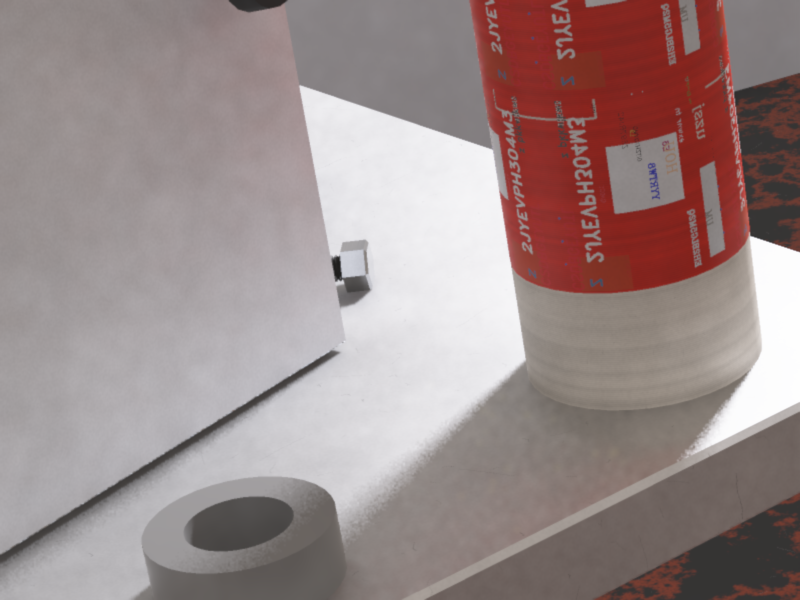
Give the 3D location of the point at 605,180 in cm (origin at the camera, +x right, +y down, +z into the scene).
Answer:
(6.1, -3.6, 85.0)

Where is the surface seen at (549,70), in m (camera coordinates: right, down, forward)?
(0.044, -0.068, 0.840)

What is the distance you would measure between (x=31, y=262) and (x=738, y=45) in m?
3.01

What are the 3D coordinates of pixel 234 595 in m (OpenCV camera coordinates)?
(-0.046, 0.082, 0.789)

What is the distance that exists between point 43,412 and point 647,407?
7.30 inches

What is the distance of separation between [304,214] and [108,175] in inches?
3.53

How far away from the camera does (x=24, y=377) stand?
2.786ft

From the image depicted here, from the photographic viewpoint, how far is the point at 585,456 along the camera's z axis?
0.86m

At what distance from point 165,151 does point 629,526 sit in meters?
0.18

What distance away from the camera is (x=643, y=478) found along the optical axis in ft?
2.75

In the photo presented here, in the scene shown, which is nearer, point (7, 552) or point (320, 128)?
point (7, 552)

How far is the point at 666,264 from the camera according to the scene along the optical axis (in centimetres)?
86.2

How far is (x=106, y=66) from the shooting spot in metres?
0.85

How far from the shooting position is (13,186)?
0.83 metres

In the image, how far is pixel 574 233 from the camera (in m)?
0.86

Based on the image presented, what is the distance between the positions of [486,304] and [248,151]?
0.11 m

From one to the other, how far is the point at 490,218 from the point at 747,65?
2.80 metres

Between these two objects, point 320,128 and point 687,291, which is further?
point 320,128

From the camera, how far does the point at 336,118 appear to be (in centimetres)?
116.8

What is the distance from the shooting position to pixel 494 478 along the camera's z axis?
0.85 m
